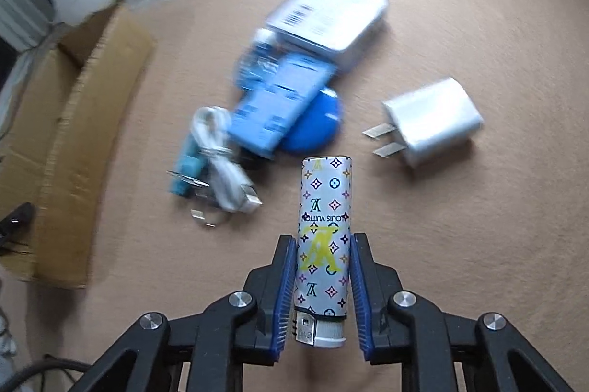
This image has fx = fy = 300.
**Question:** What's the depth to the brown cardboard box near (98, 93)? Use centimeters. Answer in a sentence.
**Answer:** The distance between the lens and the brown cardboard box near (98, 93) is 18.9 cm.

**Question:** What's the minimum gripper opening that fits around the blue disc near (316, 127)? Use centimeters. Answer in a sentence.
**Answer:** To grasp the blue disc near (316, 127), the gripper must open about 2.4 cm.

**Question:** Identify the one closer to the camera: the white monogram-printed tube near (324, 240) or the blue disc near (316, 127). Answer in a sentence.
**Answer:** Measured from the camera, the closer of the white monogram-printed tube near (324, 240) and the blue disc near (316, 127) is the white monogram-printed tube.

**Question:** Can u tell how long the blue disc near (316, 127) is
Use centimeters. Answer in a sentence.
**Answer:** A ruler laid along the blue disc near (316, 127) would read about 4.3 cm.

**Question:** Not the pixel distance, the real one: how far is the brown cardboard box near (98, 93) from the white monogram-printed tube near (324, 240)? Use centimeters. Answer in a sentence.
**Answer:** In the real scene, the brown cardboard box near (98, 93) and the white monogram-printed tube near (324, 240) are separated by 22.2 cm, point to point.

